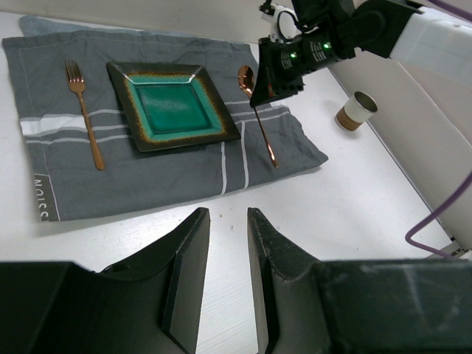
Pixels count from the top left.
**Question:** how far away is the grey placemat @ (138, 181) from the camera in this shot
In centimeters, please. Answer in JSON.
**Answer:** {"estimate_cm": 44.3}

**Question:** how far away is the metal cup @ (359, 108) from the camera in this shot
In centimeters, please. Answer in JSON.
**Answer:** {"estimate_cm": 71.7}

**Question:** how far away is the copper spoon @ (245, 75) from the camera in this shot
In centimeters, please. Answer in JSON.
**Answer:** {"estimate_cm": 56.3}

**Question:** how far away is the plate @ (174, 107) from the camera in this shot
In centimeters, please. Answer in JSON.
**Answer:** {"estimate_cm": 55.4}

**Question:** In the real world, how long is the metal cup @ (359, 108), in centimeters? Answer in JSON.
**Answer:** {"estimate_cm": 10.3}

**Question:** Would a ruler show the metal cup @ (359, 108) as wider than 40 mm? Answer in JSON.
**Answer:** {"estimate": true}

